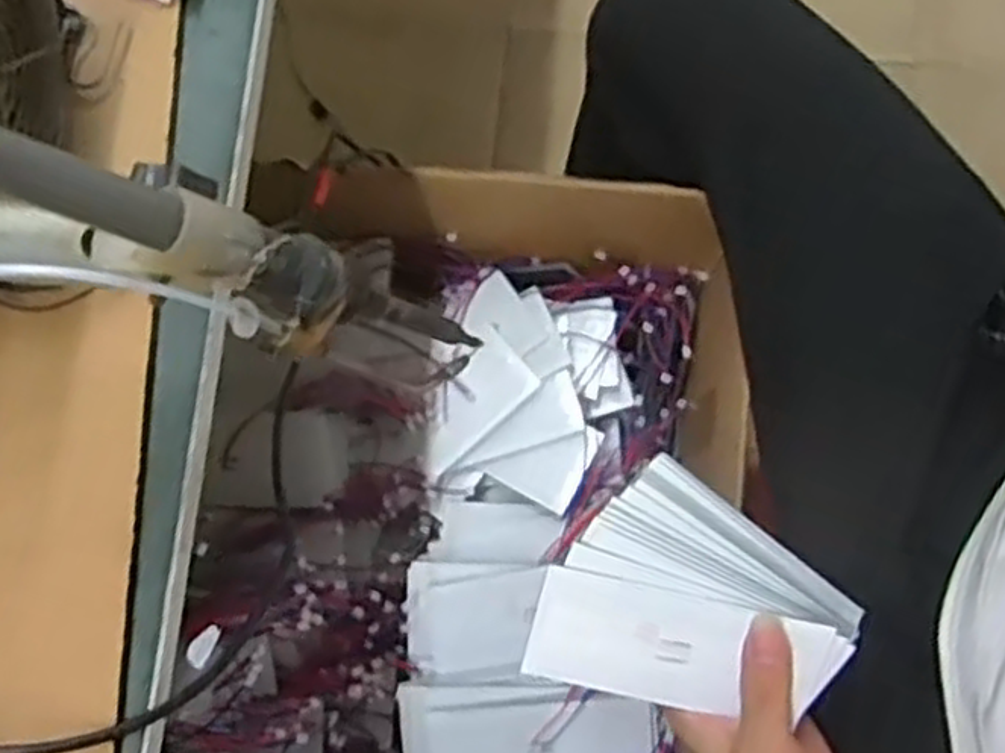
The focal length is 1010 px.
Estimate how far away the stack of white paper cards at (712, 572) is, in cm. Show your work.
Endpoints: (573, 541), (799, 719)
Physical span ≈ 14.1 cm
Span in the image = sqrt((799 - 573)^2 + (719 - 541)^2) = 288 px
Distance = focal length * physical span / span in the image = 1010 * 14.1 / 288 = 49.4 cm
